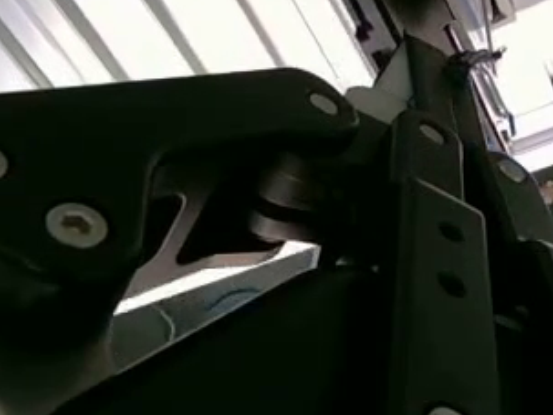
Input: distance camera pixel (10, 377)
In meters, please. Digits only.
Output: 0.074
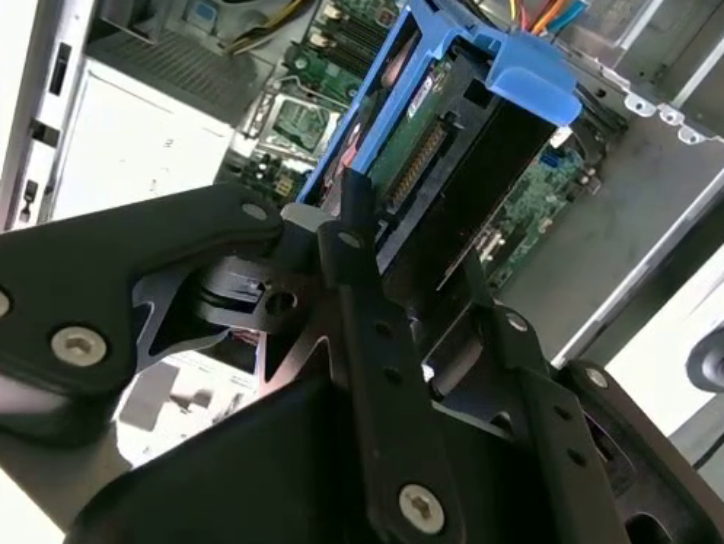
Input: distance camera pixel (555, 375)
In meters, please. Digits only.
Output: 0.120
